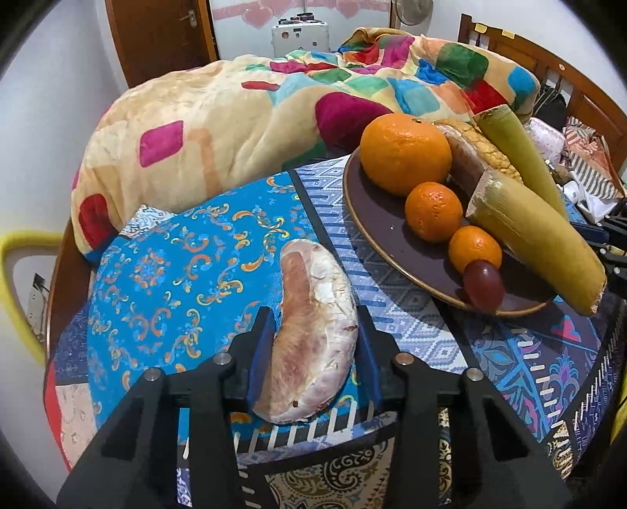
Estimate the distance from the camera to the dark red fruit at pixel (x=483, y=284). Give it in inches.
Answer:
It's about 3.5 inches away.
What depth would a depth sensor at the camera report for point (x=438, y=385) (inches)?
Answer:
Looks like 2.5 inches.
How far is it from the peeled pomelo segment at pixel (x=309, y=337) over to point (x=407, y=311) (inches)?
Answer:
roughly 2.3 inches
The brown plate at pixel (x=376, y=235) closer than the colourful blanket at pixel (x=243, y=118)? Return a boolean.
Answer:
true
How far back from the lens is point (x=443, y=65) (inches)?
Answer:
Point (x=443, y=65) sits about 18.0 inches away.
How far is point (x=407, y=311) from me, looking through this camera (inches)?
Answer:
About 4.9 inches.
